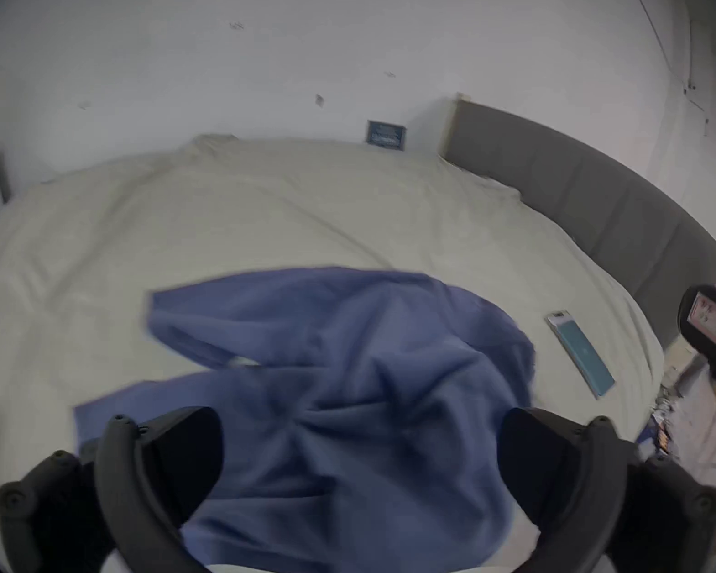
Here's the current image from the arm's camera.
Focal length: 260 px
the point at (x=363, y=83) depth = 83 centimeters.
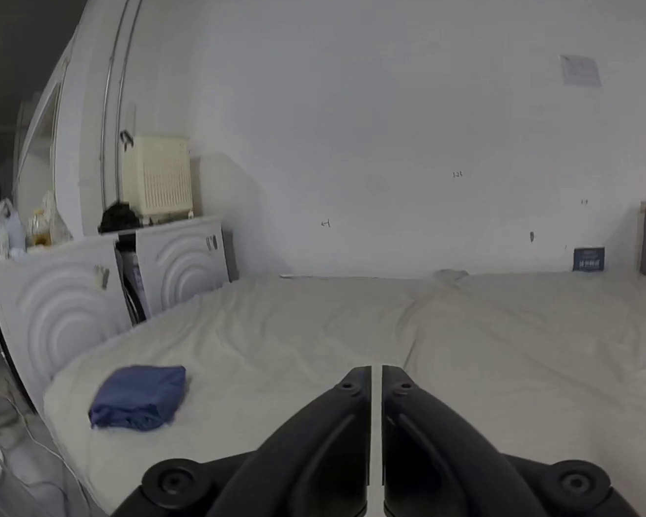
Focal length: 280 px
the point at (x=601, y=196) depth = 79 centimeters.
